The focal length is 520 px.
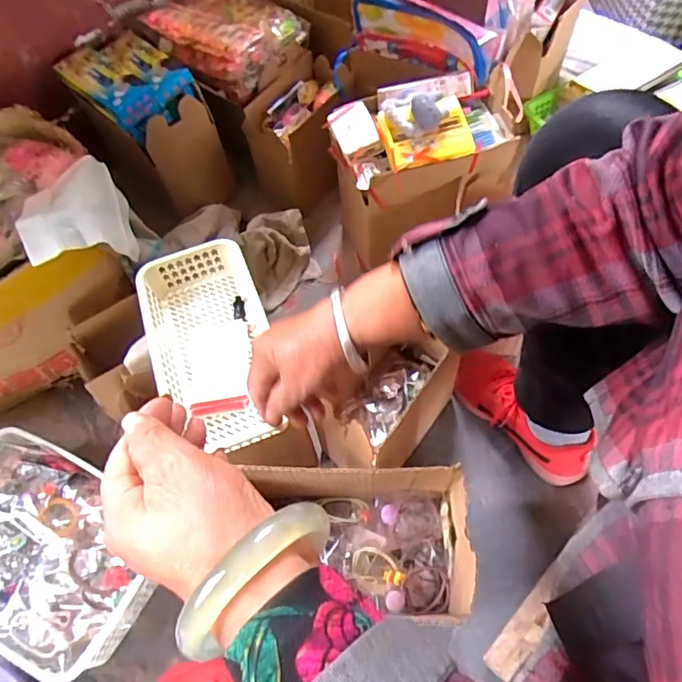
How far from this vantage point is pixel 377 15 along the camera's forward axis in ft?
2.56

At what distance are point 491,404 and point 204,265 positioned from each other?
0.43 metres

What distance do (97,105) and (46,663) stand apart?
0.77 metres

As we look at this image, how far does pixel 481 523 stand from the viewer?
666 mm

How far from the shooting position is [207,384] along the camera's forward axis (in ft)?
1.94

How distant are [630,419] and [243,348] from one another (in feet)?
1.36

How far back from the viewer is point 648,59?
999mm

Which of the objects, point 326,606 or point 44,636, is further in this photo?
point 44,636

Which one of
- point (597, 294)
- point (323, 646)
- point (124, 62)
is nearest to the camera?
point (323, 646)

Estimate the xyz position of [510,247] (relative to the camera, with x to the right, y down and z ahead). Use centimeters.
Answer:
(10.7, -5.9, 32.7)

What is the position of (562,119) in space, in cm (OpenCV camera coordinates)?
(17.1, -17.2, 40.1)

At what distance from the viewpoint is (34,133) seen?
0.77 meters

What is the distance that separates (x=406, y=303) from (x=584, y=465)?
0.44 meters

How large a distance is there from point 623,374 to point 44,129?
0.82 metres

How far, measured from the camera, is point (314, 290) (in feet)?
2.96

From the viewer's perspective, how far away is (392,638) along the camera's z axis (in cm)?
19.0

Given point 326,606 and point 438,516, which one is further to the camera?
point 438,516

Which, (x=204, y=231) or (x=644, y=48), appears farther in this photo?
(x=644, y=48)

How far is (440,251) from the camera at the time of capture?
343 millimetres

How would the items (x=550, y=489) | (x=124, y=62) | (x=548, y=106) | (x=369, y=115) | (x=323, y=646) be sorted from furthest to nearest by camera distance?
1. (x=548, y=106)
2. (x=124, y=62)
3. (x=369, y=115)
4. (x=550, y=489)
5. (x=323, y=646)

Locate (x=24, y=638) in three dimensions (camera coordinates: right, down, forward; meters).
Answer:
(-0.345, 0.325, 0.565)

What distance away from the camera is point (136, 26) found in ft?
3.06

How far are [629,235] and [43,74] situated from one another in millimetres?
985
